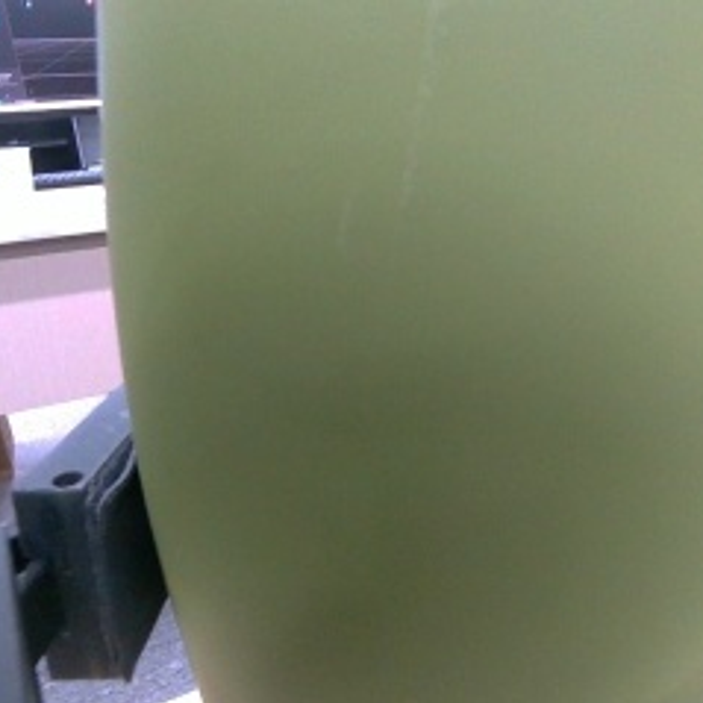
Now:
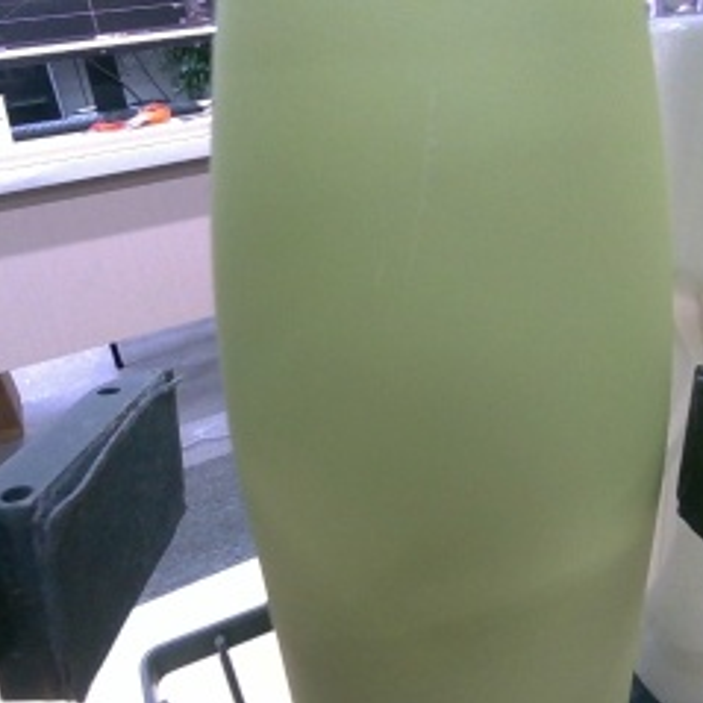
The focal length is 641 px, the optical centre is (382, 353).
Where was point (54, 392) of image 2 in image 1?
[48, 434]
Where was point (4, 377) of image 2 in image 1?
[0, 420]
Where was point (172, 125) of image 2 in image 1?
hidden
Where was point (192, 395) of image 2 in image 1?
hidden
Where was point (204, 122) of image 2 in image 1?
hidden
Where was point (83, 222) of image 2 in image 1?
[95, 272]
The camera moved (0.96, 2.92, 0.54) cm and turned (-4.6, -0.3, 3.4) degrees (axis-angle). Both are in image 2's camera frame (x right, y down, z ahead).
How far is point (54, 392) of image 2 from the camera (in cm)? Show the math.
Same point in image 1: (48, 434)
Lens distortion: small
With the camera's turn undone = (48, 434) rotated by (4.6, 0.3, -3.4) degrees = (59, 401)
Shift in y = 401 - 392 = 9 px, too small to triangulate
Depth: about 192.8 cm
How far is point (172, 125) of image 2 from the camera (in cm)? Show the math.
Same point in image 1: hidden, so can't triangulate
Depth: about 134.3 cm
